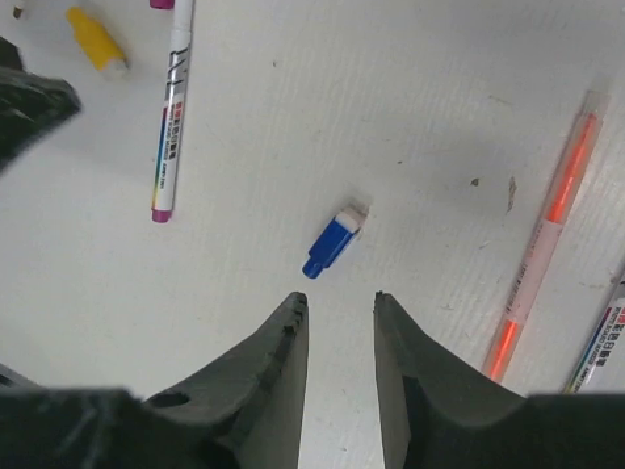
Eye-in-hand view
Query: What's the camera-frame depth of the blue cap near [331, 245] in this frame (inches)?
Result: 9.6 in
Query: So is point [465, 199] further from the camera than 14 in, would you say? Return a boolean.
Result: False
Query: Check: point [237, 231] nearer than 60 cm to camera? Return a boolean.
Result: True
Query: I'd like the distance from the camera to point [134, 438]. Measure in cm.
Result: 3.7 cm
